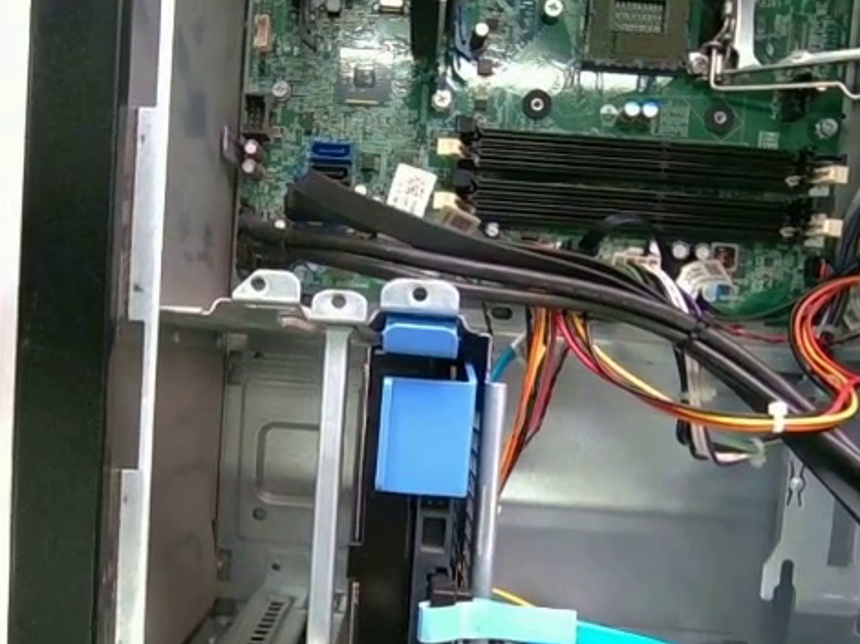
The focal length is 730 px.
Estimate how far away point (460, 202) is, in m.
0.281
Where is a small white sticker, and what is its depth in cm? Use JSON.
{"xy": [414, 183], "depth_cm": 23.2}
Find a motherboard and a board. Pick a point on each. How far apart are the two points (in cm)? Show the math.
Motherboard: pixel (527, 101), depth: about 29.5 cm
Board: pixel (304, 64), depth: about 29.7 cm
Difference across the image: about 9.3 cm
Depth difference = 29.7 - 29.5 = 0.2 cm
Total distance = sqrt(difference across the image^2 + depth difference^2) = sqrt(9.3^2 + 0.2^2) = 9.3 cm
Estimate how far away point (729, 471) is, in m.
0.323
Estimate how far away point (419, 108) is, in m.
0.297
